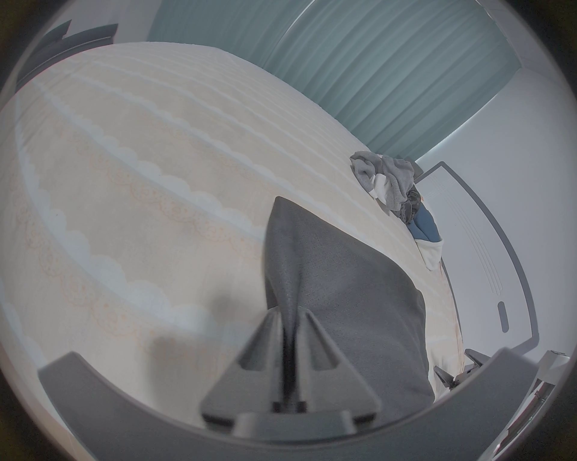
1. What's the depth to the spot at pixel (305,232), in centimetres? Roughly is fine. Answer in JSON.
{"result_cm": 14}
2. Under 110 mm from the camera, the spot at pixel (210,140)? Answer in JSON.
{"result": false}
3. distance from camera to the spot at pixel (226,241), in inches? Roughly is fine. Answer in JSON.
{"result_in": 4}
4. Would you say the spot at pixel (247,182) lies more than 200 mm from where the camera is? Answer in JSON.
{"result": false}
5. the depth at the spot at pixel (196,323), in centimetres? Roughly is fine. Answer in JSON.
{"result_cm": 7}
